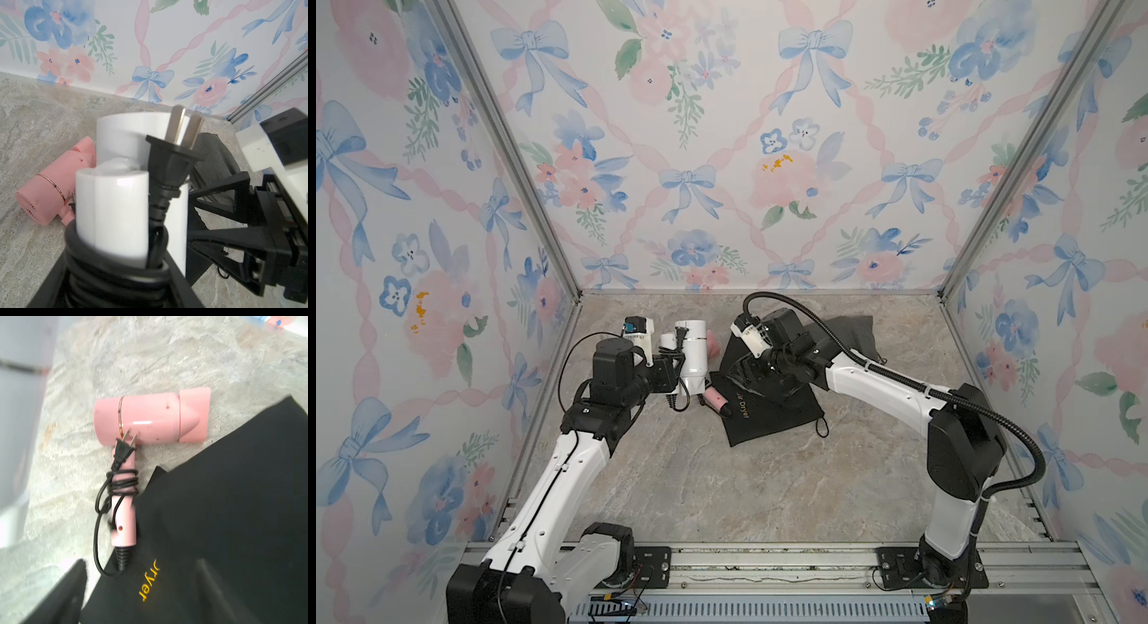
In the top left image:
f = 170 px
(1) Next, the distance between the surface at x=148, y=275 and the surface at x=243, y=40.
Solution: 27.2 inches
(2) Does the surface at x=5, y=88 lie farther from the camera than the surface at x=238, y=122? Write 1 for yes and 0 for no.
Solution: 0
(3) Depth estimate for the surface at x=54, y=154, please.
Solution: 12.6 inches
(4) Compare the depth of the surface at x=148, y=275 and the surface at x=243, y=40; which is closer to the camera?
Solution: The surface at x=148, y=275
